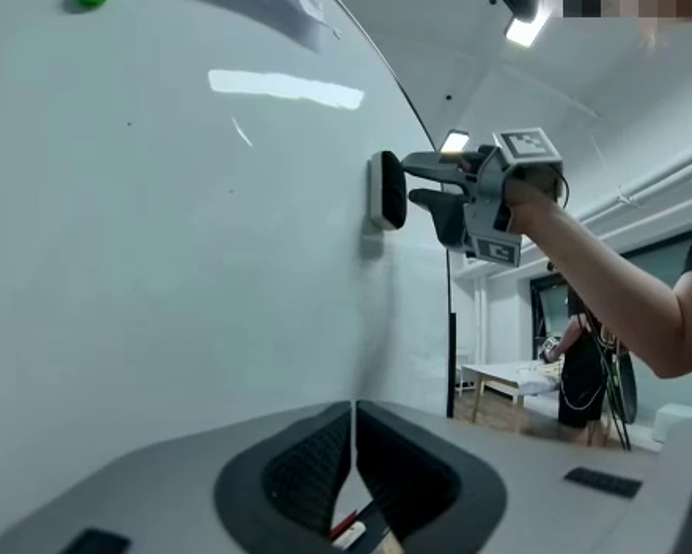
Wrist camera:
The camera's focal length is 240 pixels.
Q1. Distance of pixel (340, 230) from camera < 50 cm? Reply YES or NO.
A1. YES.

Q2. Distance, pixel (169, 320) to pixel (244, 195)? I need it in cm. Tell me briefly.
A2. roughly 10.5 cm

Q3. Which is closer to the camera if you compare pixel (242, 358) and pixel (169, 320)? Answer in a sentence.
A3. That would be pixel (169, 320).

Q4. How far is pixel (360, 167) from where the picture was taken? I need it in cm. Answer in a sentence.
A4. It's roughly 31.9 cm from the lens.

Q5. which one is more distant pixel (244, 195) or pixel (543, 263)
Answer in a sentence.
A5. The farther one is pixel (543, 263).

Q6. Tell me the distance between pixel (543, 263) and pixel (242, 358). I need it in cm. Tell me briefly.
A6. Looks like 365.0 cm.

